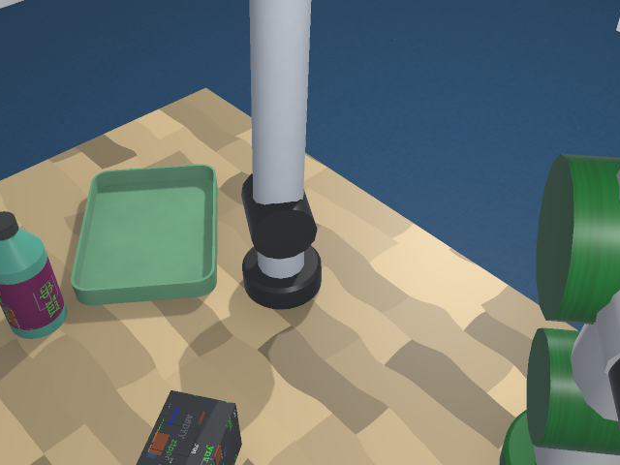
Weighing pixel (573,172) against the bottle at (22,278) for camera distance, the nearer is pixel (573,172).
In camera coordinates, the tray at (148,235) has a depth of 37.0in.
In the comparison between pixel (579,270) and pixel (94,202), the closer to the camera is pixel (579,270).
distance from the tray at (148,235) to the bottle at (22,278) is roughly 8.0in
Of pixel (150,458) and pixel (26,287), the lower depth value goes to pixel (150,458).
